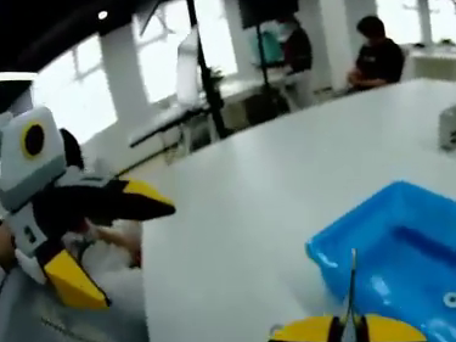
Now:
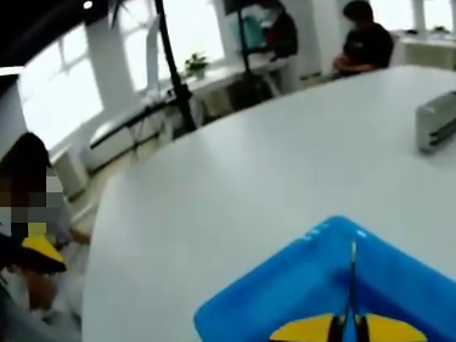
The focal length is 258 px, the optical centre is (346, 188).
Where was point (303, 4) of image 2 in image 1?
[315, 19]
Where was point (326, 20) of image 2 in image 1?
[336, 35]
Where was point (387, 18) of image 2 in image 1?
[396, 32]
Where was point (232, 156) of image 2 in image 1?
[280, 154]
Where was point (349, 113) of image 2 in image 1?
[378, 120]
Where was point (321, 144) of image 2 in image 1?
[360, 144]
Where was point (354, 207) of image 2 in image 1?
hidden
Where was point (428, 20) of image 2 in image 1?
[435, 32]
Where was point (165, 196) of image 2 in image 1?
[221, 187]
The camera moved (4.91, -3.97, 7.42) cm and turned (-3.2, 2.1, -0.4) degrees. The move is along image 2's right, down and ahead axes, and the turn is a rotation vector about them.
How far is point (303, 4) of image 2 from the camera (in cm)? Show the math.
Same point in image 1: (315, 19)
Lens distortion: too large to triangulate
Estimated depth ≈ 353.2 cm
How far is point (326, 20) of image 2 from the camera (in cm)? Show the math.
Same point in image 1: (336, 35)
Lens distortion: too large to triangulate
Estimated depth ≈ 315.6 cm
